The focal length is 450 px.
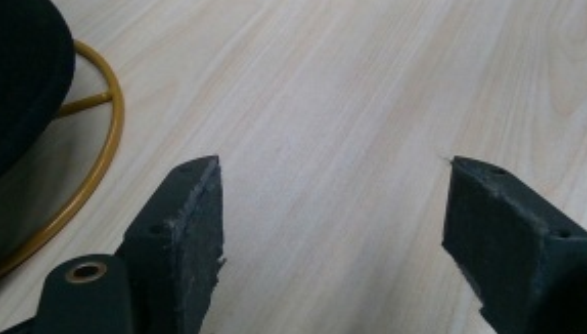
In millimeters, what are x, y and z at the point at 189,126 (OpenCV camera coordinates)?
(-48, -19, 203)

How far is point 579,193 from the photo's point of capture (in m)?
0.168

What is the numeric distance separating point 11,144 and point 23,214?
0.212 feet

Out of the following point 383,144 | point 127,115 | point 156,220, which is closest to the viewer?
point 156,220

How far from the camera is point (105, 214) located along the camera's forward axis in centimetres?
18.0

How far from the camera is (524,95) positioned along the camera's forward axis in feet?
0.651

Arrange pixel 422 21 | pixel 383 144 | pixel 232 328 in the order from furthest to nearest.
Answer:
pixel 422 21 → pixel 383 144 → pixel 232 328

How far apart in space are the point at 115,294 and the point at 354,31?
198 mm

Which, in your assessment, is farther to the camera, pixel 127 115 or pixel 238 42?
pixel 238 42

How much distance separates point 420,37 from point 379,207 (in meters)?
0.102

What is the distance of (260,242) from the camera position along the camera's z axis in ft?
0.549

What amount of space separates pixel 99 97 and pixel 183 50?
49mm

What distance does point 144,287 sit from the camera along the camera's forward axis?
0.239 ft

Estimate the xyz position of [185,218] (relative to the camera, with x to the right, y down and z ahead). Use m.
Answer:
(-0.019, 0.009, 0.078)

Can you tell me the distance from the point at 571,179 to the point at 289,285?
117 mm

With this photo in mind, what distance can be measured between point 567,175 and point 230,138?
13.9cm

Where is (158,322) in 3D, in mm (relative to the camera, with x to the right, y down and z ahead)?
(-23, 26, 74)

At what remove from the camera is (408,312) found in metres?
0.149

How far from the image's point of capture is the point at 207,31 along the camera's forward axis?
0.789 ft

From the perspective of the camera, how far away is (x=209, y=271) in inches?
3.60

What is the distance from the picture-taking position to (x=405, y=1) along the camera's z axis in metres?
0.243

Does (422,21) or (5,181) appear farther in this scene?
(422,21)

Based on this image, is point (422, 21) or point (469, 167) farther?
point (422, 21)
